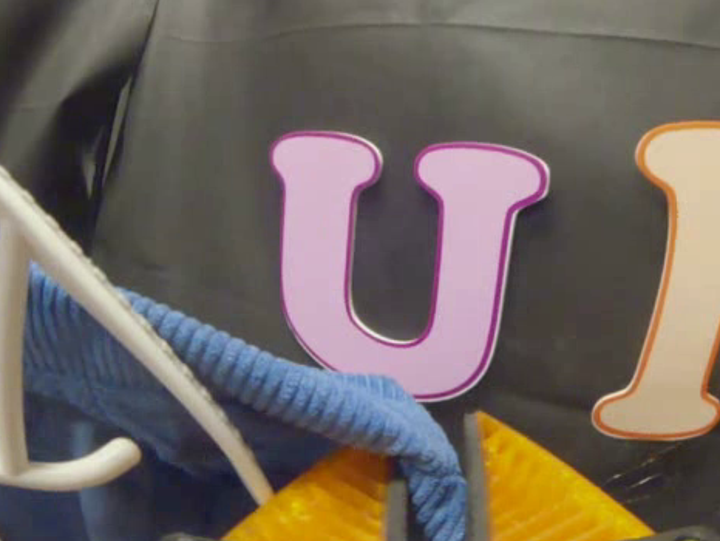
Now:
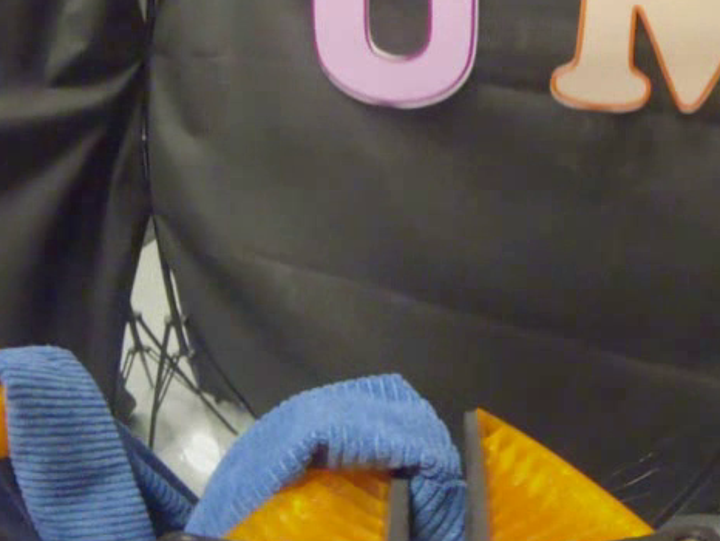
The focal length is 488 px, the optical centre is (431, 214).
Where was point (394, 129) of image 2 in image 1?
hidden
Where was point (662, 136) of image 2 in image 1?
[716, 451]
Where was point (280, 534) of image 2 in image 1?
on the gripper
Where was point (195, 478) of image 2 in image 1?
out of view
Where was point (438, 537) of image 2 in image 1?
on the gripper
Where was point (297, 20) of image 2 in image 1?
[261, 253]
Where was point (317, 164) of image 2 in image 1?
hidden
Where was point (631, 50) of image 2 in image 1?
[708, 369]
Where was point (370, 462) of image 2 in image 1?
on the gripper
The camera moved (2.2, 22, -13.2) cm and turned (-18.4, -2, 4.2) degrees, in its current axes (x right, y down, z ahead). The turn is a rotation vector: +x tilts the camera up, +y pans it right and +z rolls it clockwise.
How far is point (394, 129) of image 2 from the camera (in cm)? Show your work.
Same point in image 1: hidden, so can't triangulate
Depth by eye ≈ 64.3 cm
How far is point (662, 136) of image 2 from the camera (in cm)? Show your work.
Same point in image 1: (716, 451)
Lens distortion: too large to triangulate
Depth by eye ≈ 51.7 cm
